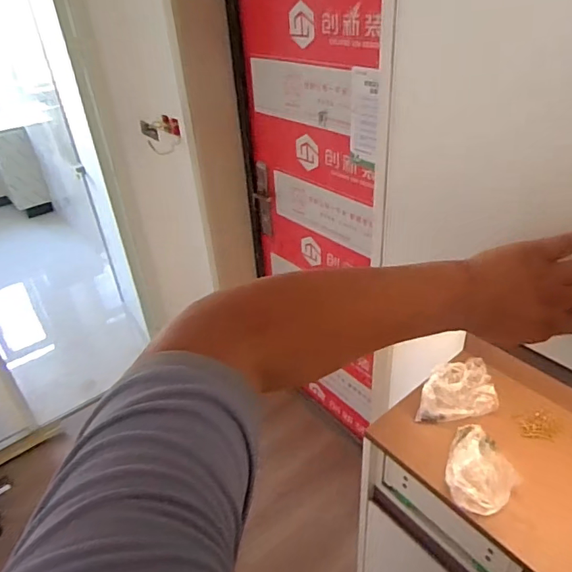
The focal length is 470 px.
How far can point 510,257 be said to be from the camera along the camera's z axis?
43.0 cm

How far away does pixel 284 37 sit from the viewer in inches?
63.05

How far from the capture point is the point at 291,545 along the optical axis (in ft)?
7.152

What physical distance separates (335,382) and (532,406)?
4.576ft

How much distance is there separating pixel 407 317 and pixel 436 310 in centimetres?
2.9

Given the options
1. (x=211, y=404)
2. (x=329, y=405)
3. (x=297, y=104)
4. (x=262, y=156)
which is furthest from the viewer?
(x=329, y=405)

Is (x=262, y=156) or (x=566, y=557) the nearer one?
(x=566, y=557)

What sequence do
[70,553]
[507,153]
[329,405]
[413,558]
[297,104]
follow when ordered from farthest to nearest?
[329,405] > [297,104] > [413,558] > [507,153] > [70,553]

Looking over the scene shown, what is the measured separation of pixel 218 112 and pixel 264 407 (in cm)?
148.6

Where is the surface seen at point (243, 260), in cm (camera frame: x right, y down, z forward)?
(-20.8, -12.9, 233.3)

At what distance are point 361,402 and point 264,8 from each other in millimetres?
1680

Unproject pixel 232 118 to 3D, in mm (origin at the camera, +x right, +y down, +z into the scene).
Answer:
(-226, -720, 2008)

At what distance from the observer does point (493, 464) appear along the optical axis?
82.7 centimetres

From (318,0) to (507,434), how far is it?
1.330 m

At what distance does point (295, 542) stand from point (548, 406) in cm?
162.8

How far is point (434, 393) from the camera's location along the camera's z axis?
954mm

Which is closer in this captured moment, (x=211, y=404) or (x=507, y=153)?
(x=211, y=404)

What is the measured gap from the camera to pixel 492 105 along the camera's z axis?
0.565 m

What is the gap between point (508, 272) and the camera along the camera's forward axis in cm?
43.0

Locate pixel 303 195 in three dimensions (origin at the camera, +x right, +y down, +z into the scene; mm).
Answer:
(73, -363, 1875)

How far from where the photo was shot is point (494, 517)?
0.795 m

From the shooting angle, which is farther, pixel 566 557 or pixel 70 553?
pixel 566 557

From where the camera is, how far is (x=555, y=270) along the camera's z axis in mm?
416
